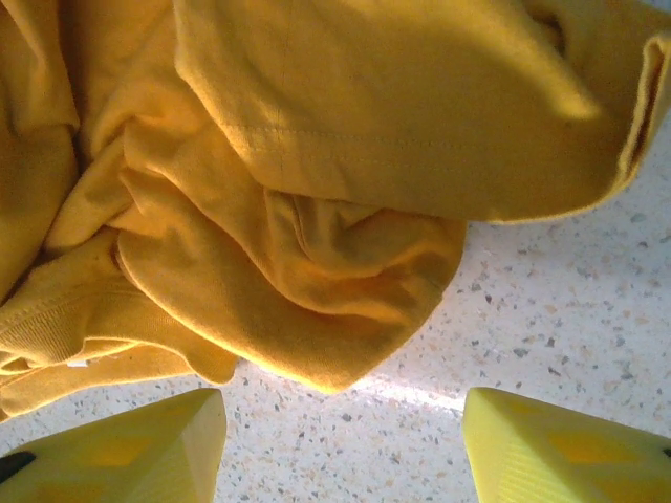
Input: Looking down from my wrist, is the cloth located at (x=241, y=178) off to my left?
Output: Yes
Input: Depth estimate for the cloth located at (x=241, y=178), please. [cm] Just the number.
Output: 14.4
Input: how about the cloth located at (x=241, y=178), up or down from the gripper axis in the gripper cam?
Output: up
